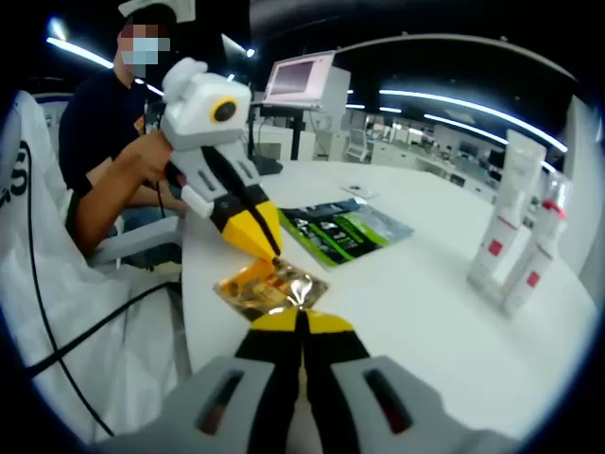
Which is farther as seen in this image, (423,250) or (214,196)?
(423,250)

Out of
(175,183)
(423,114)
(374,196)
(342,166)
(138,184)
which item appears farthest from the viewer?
(423,114)

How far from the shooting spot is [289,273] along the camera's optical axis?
0.518 ft

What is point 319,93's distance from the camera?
23.13 inches

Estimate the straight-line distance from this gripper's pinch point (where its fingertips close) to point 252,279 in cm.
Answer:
5.4

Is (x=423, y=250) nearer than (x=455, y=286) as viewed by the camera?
No

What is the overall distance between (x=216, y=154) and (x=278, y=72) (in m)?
0.815

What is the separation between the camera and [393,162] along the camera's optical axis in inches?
98.63

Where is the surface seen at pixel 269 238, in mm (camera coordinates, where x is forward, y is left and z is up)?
(170, 27, -12)

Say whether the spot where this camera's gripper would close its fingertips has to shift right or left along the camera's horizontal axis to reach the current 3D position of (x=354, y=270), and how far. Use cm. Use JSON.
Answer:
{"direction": "right", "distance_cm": 3.6}

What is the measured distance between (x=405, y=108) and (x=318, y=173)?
562.3cm

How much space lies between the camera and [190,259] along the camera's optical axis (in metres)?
0.155

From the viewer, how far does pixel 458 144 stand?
11.866ft

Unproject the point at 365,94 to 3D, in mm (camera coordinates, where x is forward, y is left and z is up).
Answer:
(4448, -1768, 3618)

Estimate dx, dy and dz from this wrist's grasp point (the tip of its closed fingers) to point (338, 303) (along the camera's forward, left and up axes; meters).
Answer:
(0.009, -0.016, -0.002)

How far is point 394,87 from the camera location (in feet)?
12.319

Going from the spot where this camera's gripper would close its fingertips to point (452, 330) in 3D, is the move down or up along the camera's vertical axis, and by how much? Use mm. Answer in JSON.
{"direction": "down", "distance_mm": 30}

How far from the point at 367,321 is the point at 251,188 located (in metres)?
0.148

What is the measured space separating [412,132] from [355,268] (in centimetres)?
565.4

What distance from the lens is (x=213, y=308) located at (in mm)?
118

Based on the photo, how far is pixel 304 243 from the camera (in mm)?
194

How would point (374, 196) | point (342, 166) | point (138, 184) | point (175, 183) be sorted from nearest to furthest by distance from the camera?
point (175, 183), point (138, 184), point (374, 196), point (342, 166)

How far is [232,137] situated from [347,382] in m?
0.207

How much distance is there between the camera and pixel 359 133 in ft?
10.044

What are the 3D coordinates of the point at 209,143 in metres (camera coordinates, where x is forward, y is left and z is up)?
(0.163, 0.087, 0.077)

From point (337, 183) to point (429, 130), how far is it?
18.152ft

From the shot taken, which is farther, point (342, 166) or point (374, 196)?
point (342, 166)
